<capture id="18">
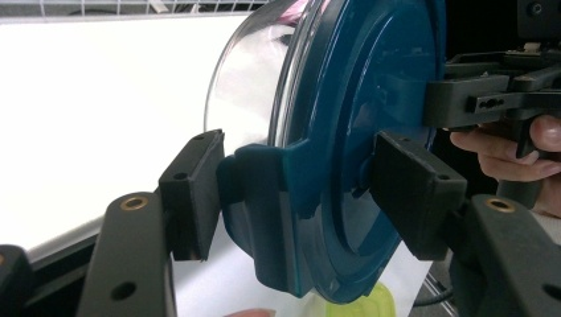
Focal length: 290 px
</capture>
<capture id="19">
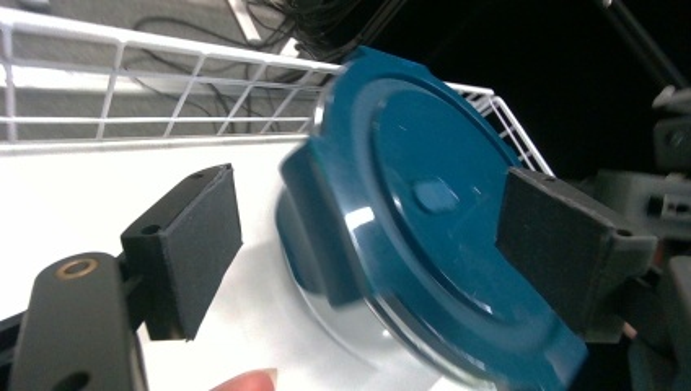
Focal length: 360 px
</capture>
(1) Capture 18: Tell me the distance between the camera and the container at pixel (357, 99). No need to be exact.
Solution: 100 millimetres
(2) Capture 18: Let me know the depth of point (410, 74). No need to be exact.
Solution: 141 millimetres
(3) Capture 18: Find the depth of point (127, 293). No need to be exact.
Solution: 52 millimetres
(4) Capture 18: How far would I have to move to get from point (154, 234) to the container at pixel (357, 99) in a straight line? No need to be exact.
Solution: 76 millimetres
